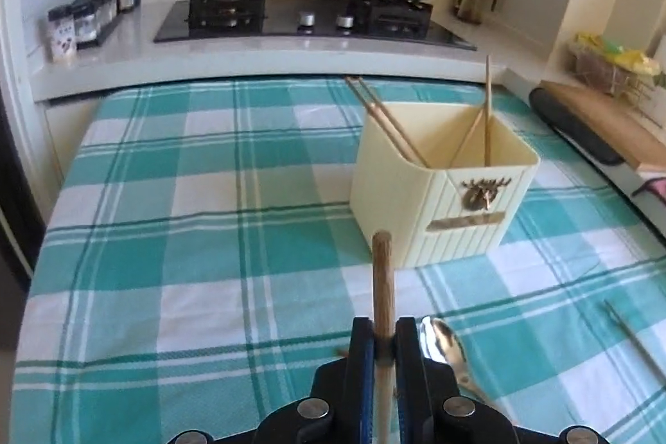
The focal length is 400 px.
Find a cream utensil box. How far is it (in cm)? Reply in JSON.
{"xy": [456, 207], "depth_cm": 36.8}
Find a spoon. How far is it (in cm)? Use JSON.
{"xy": [438, 341], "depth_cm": 32.6}
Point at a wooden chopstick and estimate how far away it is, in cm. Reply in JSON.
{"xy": [616, 318], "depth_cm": 40.8}
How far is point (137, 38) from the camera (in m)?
0.650
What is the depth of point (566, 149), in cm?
71.6
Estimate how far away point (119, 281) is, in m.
0.320
